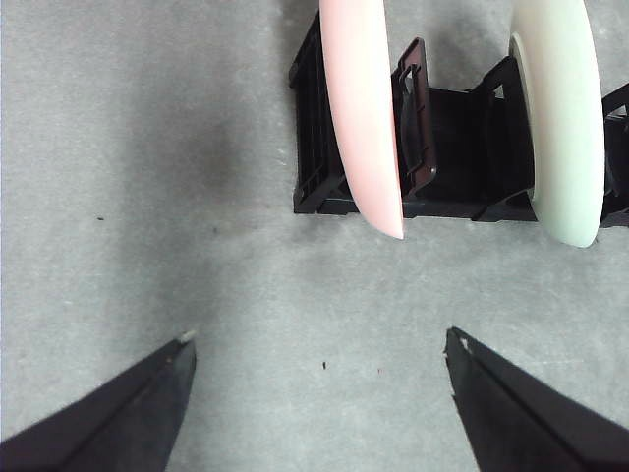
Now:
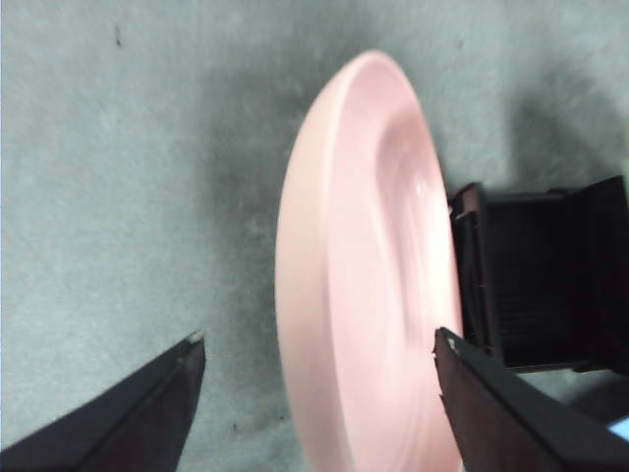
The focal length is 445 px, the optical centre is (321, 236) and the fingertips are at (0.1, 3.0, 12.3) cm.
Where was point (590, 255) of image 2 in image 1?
[486, 131]
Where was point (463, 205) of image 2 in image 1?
[406, 66]
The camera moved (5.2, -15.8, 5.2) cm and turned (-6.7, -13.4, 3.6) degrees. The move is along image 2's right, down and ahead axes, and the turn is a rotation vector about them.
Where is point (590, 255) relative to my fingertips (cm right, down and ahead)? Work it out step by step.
Match in image 1: (486, 131)
Lens distortion: small
With the camera's turn undone = (486, 131) rotated by (6.7, 13.4, -3.6) degrees = (618, 41)
Parallax in y = 41 − 255 = -214 px
Pixels from centre = 41 − 236 = -195 px
Depth = (focal length × move down − pixels from centre × move ahead) / parallax = (445 × (-15.8) − (-195) × 5.2) / (-214) = (-7031 − (-1014)) / (-214) = -6017 / (-214) = 28.1 cm
Right of the camera ≈ 16.8 cm
Down from the camera ≈ 1.2 cm
From the fingertips = (right, down, depth) − fingertips = (16.8, 1.2, 28.1) − (0.1, 3.0, 12.3) = (16.7, -1.8, 15.8) cm
If I closed now, would that point be between the fingertips? no
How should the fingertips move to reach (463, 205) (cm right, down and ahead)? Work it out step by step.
Match in image 1: (406, 66)
Lens distortion: small
With the camera's turn undone = (406, 66) rotated by (6.7, 13.4, -3.6) degrees = (515, -22)
Parallax in y = -22 − 205 = -227 px
Pixels from centre = -22 − 236 = -258 px
Depth = (focal length × move down − pixels from centre × move ahead) / parallax = (445 × (-15.8) − (-258) × 5.2) / (-227) = (-7031 − (-1341.6)) / (-227) = -5689.4 / (-227) = 25.1 cm
Right of the camera = (x − centre x) × depth / focal length = (463 − 321) × 25.1 / 445 = 8.0 cm
Down from the camera = (y − centre y) × depth / focal length = (205 − 236) × 25.1 / 445 = -1.7 cm
From the fingertips = (right, down, depth) − fingertips = (8.0, -1.7, 25.1) − (0.1, 3.0, 12.3) = (7.9, -4.7, 12.8) cm
If I closed now, would that point be between the fingertips? no
